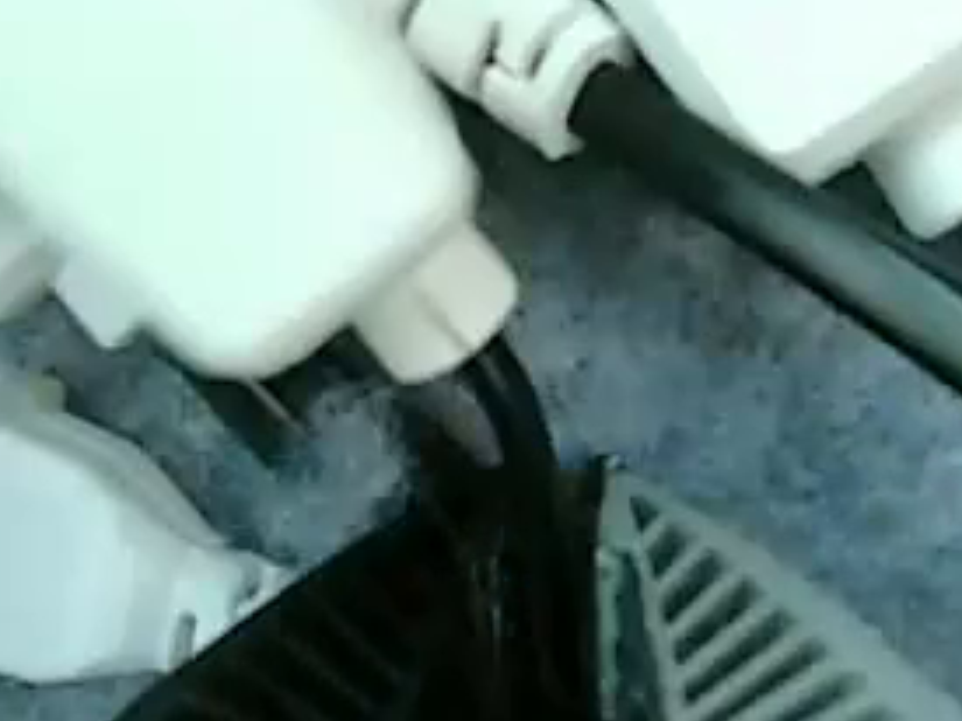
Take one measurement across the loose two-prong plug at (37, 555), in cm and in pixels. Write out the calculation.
Real span ≈ 2.6 cm
Opposite edges: (27, 680), (52, 383)
Apparent span = √((52 − 27)² + (680 − 383)²) = 298 px
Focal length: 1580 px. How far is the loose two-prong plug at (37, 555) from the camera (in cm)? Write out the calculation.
Depth = focal length × real span ÷ apparent span = 1580 × 2.6 ÷ 298 = 13.8 cm
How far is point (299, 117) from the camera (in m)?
0.098
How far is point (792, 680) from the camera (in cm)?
10.2
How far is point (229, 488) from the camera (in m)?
0.139
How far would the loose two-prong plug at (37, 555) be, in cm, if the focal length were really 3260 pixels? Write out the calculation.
Depth = focal length × real span ÷ apparent span = 3260 × 2.6 ÷ 298 = 28.4 cm
